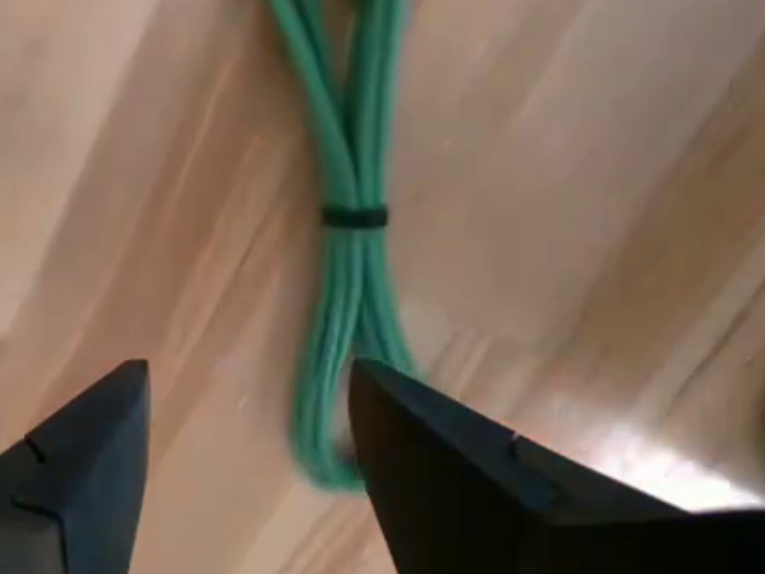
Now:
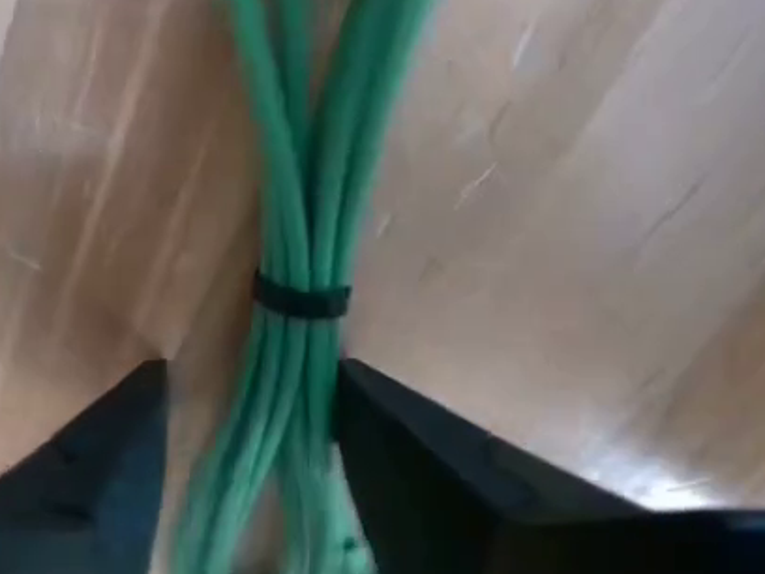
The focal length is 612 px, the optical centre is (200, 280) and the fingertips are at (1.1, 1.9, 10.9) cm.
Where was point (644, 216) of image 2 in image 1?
[564, 164]
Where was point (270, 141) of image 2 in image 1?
[314, 100]
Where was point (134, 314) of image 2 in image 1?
[217, 219]
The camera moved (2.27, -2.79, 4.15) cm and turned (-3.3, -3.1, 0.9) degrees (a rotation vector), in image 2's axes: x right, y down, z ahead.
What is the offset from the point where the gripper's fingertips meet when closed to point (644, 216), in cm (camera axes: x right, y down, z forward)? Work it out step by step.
Same point in image 1: (564, 164)
Lens distortion: small
Without the rotation = (564, 164) rotated by (3.3, 3.1, -0.9) degrees = (613, 116)
Parallax in y = 116 − 216 = -100 px
Pixels from centre = 116 − 280 = -164 px
Depth = (focal length × move down − pixels from centre × move ahead) ÷ parallax = (612 × (-2.79) − (-164) × 4.15) ÷ (-100) = (-1707.48 − (-680.6)) ÷ (-100) = -1026.88 ÷ (-100) = 10.3 cm
Right of the camera = (x − centre x) × depth ÷ focal length = (644 − 200) × 10.3 ÷ 612 = 7.5 cm
Down from the camera = (y − centre y) × depth ÷ focal length = (216 − 280) × 10.3 ÷ 612 = -1.1 cm
Offset = (right, down, depth) − fingertips = (7.5, -1.1, 10.3) − (1.1, 1.9, 10.9) = (6.4, -3.0, -0.6) cm
Would the fingertips close on that exact spot? no
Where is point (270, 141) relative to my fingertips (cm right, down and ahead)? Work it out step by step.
Same point in image 1: (314, 100)
Lens distortion: small
Without the rotation = (314, 100) rotated by (3.3, 3.1, -0.9) degrees = (348, 57)
Parallax in y = 57 − 141 = -84 px
Pixels from centre = 57 − 280 = -223 px
Depth = (focal length × move down − pixels from centre × move ahead) ÷ parallax = (612 × (-2.79) − (-223) × 4.15) ÷ (-84) = (-1707.48 − (-925.45)) ÷ (-84) = -782.03 ÷ (-84) = 9.3 cm
Right of the camera = (x − centre x) × depth ÷ focal length = (270 − 200) × 9.3 ÷ 612 = 1.1 cm
Down from the camera = (y − centre y) × depth ÷ focal length = (141 − 280) × 9.3 ÷ 612 = -2.1 cm
Offset = (right, down, depth) − fingertips = (1.1, -2.1, 9.3) − (1.1, 1.9, 10.9) = (0.0, -4.0, -1.6) cm
Would the fingertips close on that exact spot? no
